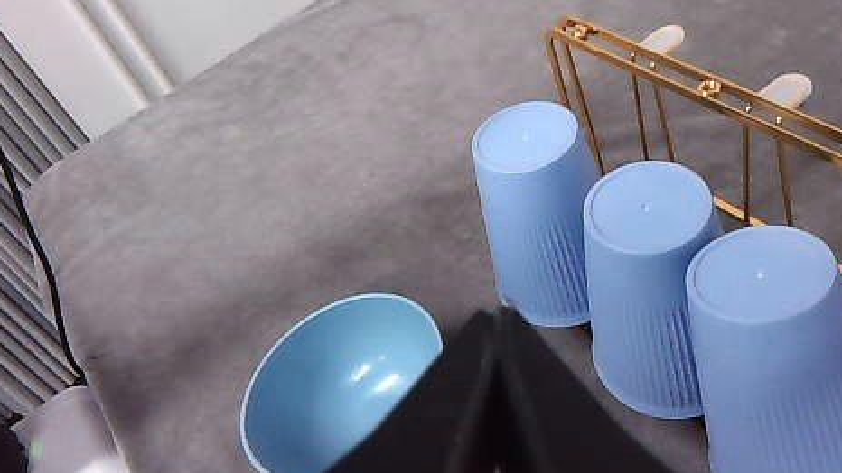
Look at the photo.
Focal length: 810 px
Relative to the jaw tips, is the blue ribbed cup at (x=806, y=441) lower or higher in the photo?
In the photo, the blue ribbed cup at (x=806, y=441) appears lower than the jaw tips.
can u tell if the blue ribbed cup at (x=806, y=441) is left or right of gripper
Right, no doubt.
